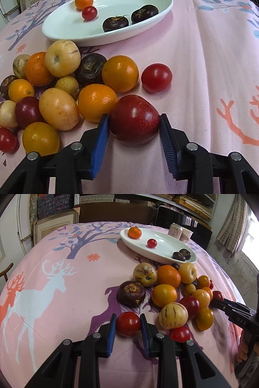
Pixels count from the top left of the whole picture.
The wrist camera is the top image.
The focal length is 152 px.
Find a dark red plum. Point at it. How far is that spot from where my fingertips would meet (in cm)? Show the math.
Where the fingertips would meet: pixel (136, 121), depth ≈ 12.9 cm
Dark red plum: pixel (134, 119), depth ≈ 10.5 cm
Ahead = object depth − fingertip depth = 10.5 − 12.9 = -2.4 cm
Right of the fingertips ≈ -0.1 cm
Down from the fingertips ≈ -0.8 cm
Distance = √(ahead² + right² + down²) = √((-2.4)² + (-0.1)² + (-0.8)²) = 2.5 cm
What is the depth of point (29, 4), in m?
1.044
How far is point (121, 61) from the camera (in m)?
0.146
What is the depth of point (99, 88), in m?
0.134
